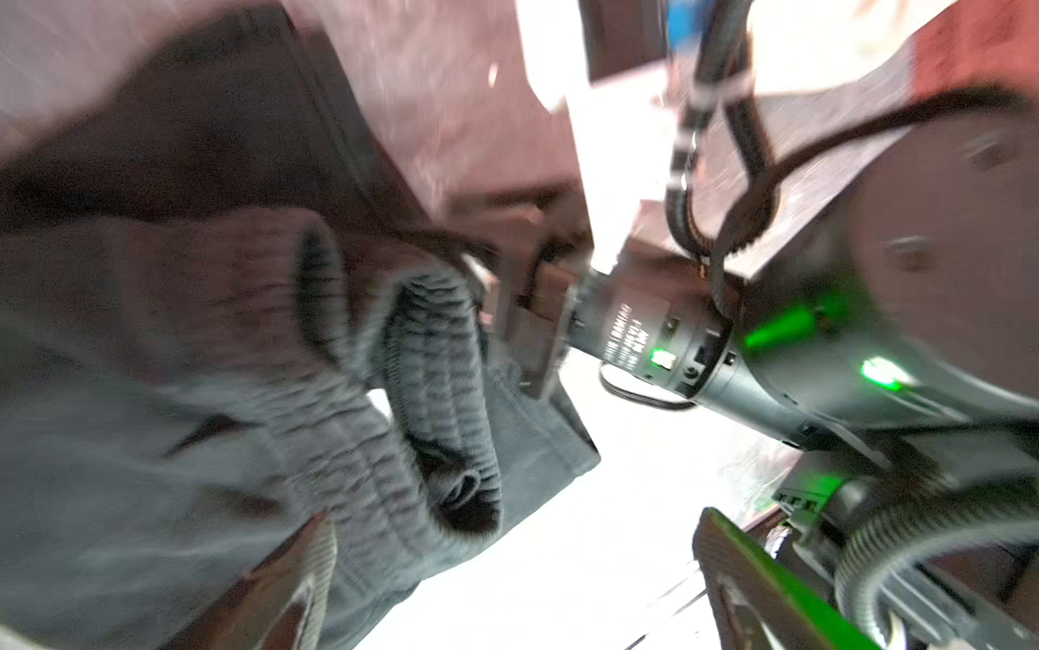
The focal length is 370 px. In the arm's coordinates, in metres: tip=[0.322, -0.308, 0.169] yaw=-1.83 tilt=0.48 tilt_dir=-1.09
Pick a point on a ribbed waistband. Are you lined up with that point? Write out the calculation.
Ribbed waistband: at (444, 366)
Spot straight below the gripper: (449, 416)
Offset right in the picture ≈ -0.001 m
Offset up in the picture ≈ 0.022 m
Picture right, in the arm's axes = (cos(yaw), sin(yaw)) = (cos(-1.83), sin(-1.83)) = (-0.256, -0.967)
Picture up, in the arm's axes = (-sin(yaw), cos(yaw)) = (0.967, -0.256)
Move = offset right × picture right + offset up × picture up = -0.001 × (-0.256, -0.967) + 0.022 × (0.967, -0.256) = (0.022, -0.005) m
Target = tip + move = (0.322, -0.308) + (0.022, -0.005) = (0.344, -0.313) m
Length of the move = √(0.022² + (-0.005)²) = 0.023 m
Lined up (within 0.02 m)? 0.023 ≥ 0.02, so no
